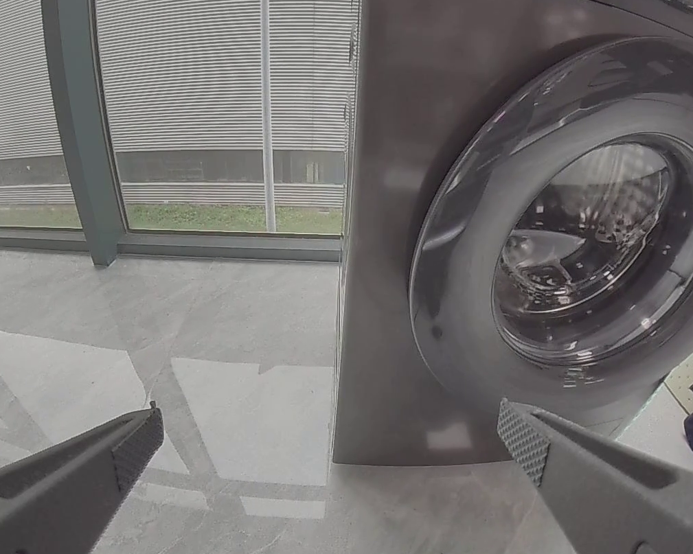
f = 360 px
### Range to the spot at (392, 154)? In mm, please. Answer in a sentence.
From where the picture was taken, the spot at (392, 154) is about 297 mm away.

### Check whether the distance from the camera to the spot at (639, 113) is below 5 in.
no

